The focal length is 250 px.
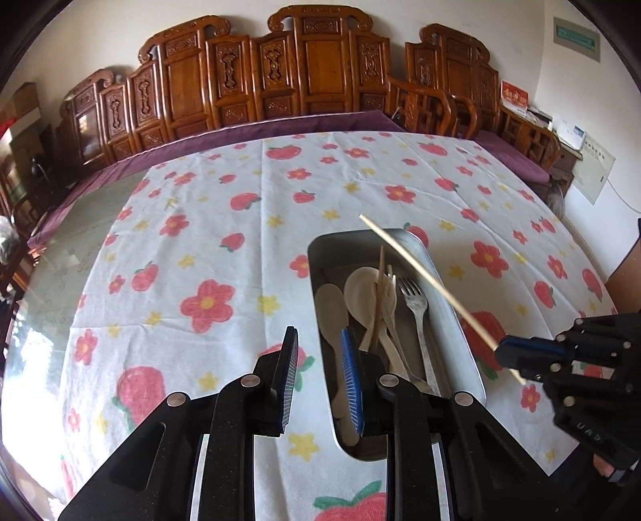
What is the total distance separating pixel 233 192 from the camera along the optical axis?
40.2 cm

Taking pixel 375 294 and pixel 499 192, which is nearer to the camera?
pixel 375 294

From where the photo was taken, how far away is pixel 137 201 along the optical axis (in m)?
0.419

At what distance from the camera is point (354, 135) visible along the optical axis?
0.570 m

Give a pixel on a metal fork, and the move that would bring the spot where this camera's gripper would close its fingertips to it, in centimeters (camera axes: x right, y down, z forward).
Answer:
[417,305], offset (10.0, -0.2, 10.7)

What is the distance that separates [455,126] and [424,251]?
828 millimetres

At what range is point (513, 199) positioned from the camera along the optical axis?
1.342 ft

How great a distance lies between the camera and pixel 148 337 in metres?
0.232

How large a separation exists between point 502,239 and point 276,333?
38.0 centimetres

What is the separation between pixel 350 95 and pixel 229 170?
93.4 cm

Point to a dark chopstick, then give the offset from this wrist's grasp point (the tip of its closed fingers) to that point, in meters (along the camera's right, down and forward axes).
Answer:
(379, 297), offset (0.059, -0.010, 0.110)

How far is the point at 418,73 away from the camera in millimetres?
932

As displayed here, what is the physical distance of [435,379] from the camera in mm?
200

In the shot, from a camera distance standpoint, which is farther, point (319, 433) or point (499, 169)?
point (499, 169)

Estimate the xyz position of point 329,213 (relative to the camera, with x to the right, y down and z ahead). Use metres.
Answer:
(0.013, -0.087, 0.357)

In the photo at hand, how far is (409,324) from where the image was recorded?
0.244 metres

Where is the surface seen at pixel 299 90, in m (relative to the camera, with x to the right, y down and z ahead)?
(-0.100, -0.888, 0.959)

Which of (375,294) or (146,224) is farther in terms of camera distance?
(146,224)

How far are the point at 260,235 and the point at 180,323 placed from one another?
0.518 feet
